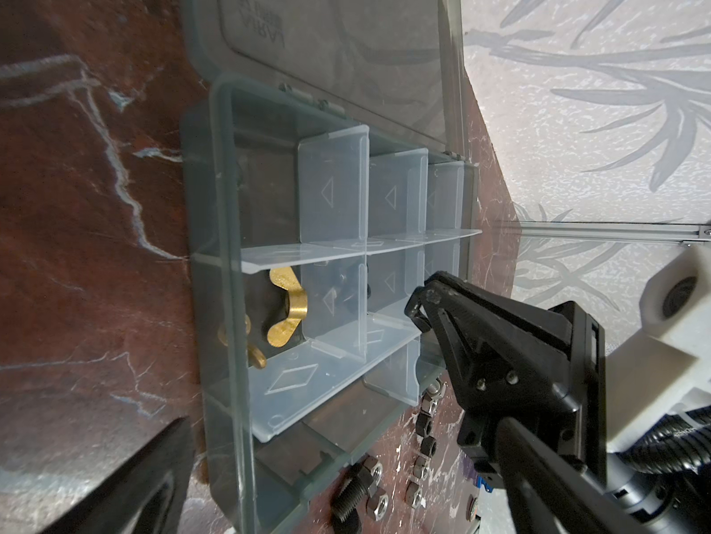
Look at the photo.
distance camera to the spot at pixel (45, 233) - 0.106 m.
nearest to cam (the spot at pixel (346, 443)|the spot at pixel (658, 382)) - The spot at pixel (658, 382).
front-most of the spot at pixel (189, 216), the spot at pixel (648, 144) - The spot at pixel (189, 216).
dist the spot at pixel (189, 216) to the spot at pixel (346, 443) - 0.164 m.
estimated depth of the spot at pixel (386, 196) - 0.238 m.
